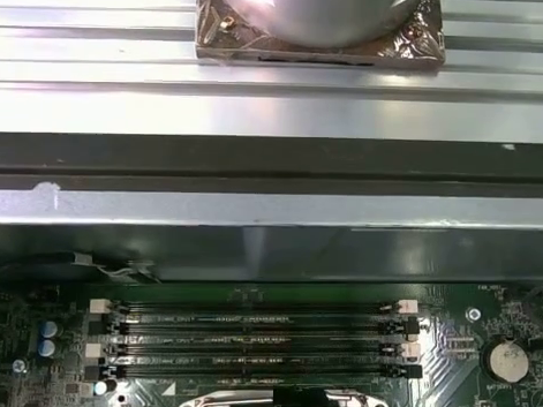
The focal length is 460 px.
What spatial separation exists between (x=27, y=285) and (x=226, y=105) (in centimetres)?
15.5

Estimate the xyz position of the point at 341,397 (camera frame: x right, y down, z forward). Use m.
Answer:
(0.035, 0.096, 0.219)

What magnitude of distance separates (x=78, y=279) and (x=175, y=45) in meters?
0.163

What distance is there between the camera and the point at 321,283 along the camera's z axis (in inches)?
9.12

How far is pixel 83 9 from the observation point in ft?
1.006

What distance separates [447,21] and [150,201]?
295 mm

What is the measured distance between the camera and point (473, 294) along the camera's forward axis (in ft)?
0.788

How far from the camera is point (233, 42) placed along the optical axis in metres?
0.298

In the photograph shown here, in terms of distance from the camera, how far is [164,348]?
0.225 meters

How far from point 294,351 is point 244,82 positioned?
0.558 ft

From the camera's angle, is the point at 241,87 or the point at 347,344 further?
the point at 241,87

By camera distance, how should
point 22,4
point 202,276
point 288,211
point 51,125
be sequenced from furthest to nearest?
point 22,4 → point 51,125 → point 202,276 → point 288,211

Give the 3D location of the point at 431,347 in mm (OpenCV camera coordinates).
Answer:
(83, 75, 231)

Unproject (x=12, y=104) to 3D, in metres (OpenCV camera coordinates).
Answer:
(-0.158, -0.060, 0.281)

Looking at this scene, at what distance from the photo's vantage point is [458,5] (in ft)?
1.053

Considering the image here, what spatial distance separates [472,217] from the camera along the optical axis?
0.308 ft

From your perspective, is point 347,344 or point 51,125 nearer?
point 347,344

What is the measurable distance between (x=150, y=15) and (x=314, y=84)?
0.386ft

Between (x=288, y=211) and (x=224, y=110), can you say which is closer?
(x=288, y=211)

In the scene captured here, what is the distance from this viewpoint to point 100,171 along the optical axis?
9.2cm

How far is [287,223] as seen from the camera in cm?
9.2

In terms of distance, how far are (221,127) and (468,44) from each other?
177 mm

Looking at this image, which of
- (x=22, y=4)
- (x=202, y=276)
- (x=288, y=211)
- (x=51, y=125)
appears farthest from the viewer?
(x=22, y=4)
